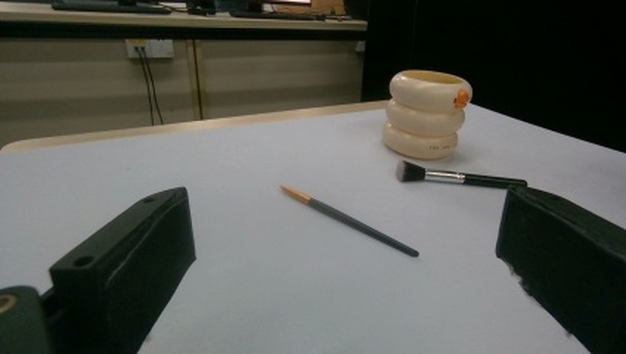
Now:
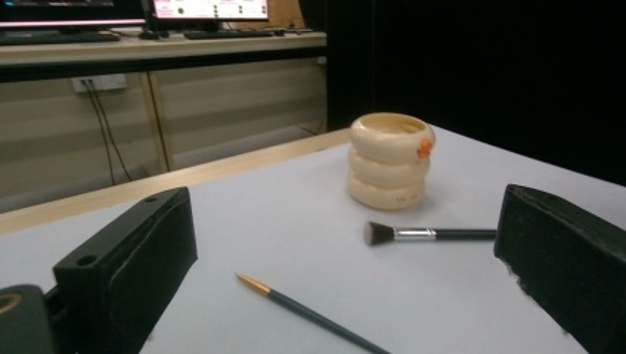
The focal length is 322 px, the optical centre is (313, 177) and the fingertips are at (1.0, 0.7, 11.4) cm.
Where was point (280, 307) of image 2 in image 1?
[317, 214]
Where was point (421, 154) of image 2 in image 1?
[457, 103]
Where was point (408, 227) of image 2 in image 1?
[439, 170]
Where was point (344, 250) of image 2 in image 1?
[377, 183]
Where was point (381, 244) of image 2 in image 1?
[412, 181]
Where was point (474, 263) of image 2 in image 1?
[499, 203]
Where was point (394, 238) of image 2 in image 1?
[425, 177]
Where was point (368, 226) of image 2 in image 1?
[401, 164]
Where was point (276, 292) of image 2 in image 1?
[315, 200]
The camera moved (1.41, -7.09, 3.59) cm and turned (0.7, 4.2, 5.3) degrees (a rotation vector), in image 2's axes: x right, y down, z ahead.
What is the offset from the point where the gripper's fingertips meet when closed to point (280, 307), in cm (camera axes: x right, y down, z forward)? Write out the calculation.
Same point in image 1: (317, 214)
Lens distortion: small
Corrected for the turn = (317, 214) rotated by (-0.7, -4.2, -5.3) degrees = (297, 219)
Disparity in y = 219 - 307 = -88 px
Pixels from centre = 219 - 177 = 42 px
Depth = (focal length · move down - pixels from centre · move ahead) / disparity = (322 · (-7.09) - 42 · 3.59) / (-88) = (-2282.98 - 150.78) / (-88) = -2433.76 / (-88) = 27.7 cm
Right of the camera ≈ -2.8 cm
Down from the camera ≈ 11.3 cm
From the fingertips = (right, down, depth) - fingertips = (-2.8, 11.3, 27.7) - (1.0, 0.7, 11.4) = (-3.8, 10.6, 16.3) cm
Is that point where the fingertips would close? no
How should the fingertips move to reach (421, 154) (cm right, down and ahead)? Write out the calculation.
Same point in image 1: (457, 103)
Lens distortion: small
Corrected for the turn = (457, 103) rotated by (-0.7, -4.2, -5.3) degrees = (422, 98)
Disparity in y = 98 - 154 = -56 px
Pixels from centre = 98 - 177 = -79 px
Depth = (focal length · move down - pixels from centre · move ahead) / disparity = (322 · (-7.09) - (-79) · 3.59) / (-56) = (-2282.98 - (-283.61)) / (-56) = -1999.37 / (-56) = 35.7 cm
Right of the camera = (x - centre x) · depth / focal length = (421 - 313) · 35.7 / 322 = 12.0 cm
Down from the camera = (y - centre y) · depth / focal length = (154 - 177) · 35.7 / 322 = -2.6 cm
From the fingertips = (right, down, depth) - fingertips = (12.0, -2.6, 35.7) - (1.0, 0.7, 11.4) = (11.0, -3.3, 24.3) cm
Is that point where the fingertips would close? no
